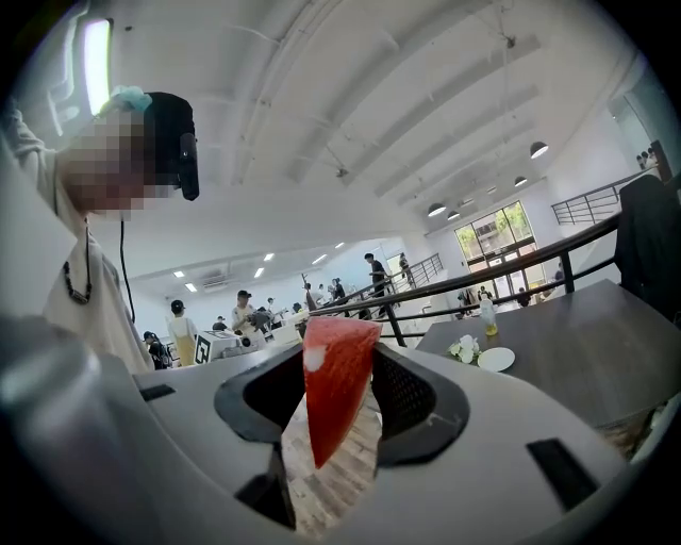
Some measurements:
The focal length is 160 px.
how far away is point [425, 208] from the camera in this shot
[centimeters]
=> 622.3 centimeters
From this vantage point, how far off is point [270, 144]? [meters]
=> 2.046 meters
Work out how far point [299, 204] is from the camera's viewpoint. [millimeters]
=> 2988 millimeters
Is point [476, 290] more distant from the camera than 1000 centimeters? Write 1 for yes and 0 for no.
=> 0
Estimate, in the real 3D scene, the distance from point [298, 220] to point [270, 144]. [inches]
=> 55.1 inches
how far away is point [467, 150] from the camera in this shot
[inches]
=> 128.1 inches
